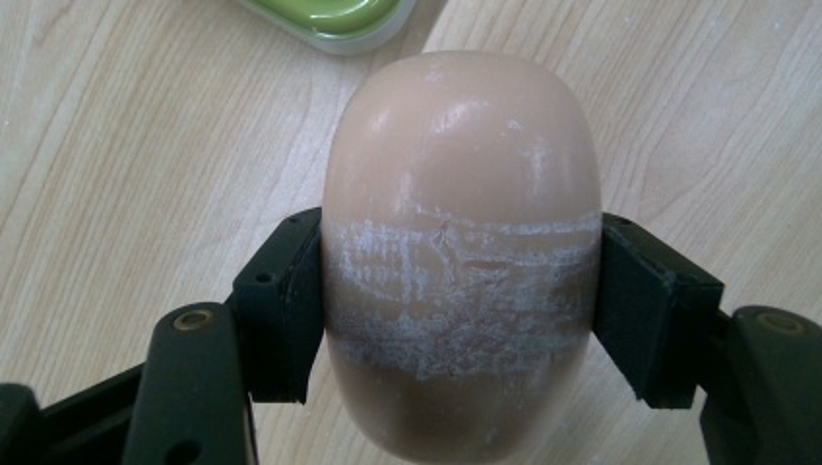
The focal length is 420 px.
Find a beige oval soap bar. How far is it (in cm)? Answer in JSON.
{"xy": [464, 216], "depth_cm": 6.5}
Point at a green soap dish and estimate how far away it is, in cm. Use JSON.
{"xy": [346, 26], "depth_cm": 11.2}
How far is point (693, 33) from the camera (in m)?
0.140
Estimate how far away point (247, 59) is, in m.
0.146
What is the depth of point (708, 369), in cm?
6.6
